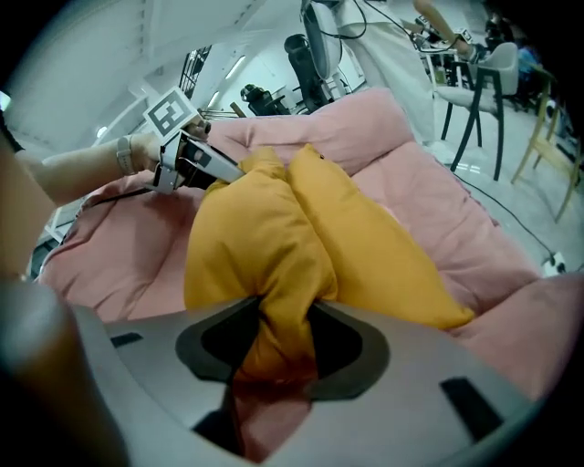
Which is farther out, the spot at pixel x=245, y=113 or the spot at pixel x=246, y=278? spot at pixel x=245, y=113
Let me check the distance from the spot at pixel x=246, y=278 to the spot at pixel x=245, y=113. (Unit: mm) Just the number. 5306
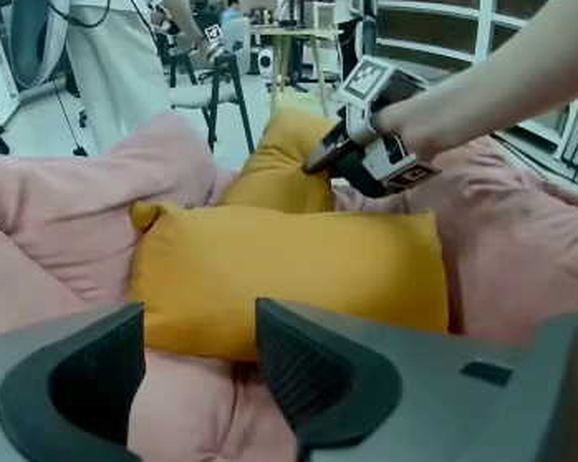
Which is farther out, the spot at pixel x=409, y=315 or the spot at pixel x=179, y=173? spot at pixel x=179, y=173
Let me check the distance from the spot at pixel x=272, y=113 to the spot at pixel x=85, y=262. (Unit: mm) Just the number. 1433
